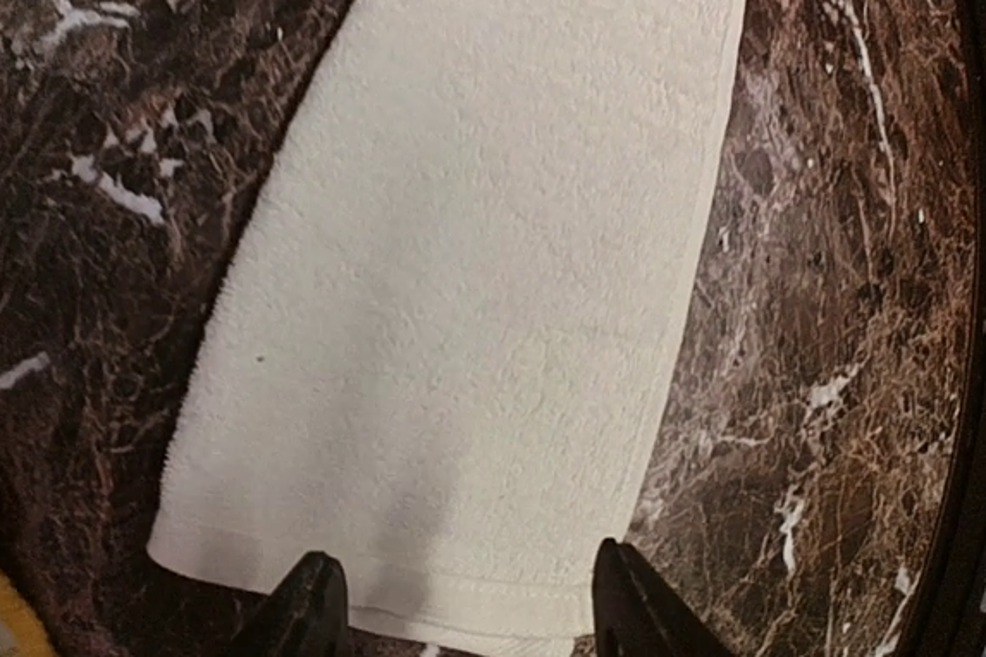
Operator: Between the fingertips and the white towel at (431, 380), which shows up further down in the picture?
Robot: the fingertips
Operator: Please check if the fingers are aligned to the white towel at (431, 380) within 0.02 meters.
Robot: yes
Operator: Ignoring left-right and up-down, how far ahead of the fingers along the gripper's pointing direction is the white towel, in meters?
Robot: approx. 0.064 meters
